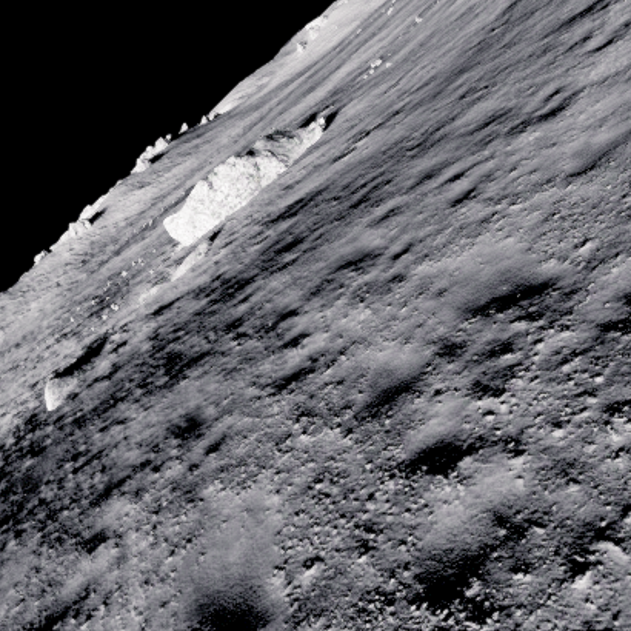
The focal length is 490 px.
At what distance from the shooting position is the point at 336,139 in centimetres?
2061

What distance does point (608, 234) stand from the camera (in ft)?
16.3

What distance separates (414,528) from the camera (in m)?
4.21

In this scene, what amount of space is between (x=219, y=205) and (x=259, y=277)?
1210 centimetres

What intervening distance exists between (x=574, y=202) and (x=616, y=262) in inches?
55.2

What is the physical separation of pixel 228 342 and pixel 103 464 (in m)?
3.23

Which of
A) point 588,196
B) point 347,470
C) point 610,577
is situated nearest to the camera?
point 610,577

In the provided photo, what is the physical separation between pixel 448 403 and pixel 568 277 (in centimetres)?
177

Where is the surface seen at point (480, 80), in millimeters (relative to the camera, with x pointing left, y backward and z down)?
(-4246, -11835, -6050)

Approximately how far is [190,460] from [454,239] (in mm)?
5102

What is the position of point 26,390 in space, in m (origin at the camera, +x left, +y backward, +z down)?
(14.54, -25.85, 3.53)

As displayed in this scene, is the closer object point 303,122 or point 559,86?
point 559,86

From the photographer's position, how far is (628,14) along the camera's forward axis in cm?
842

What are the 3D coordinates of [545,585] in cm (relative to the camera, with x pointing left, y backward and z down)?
(-140, -324, 161)

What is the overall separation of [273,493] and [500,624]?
2.99 m

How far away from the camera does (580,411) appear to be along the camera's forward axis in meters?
3.86

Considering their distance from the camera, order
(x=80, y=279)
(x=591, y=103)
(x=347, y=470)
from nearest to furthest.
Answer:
(x=347, y=470)
(x=591, y=103)
(x=80, y=279)

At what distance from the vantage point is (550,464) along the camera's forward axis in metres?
3.75

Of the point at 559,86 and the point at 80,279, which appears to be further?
the point at 80,279

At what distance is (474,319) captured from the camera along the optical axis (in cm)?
551

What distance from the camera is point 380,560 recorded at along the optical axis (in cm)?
423

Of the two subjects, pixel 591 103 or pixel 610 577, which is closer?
pixel 610 577

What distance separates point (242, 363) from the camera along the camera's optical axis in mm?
9143
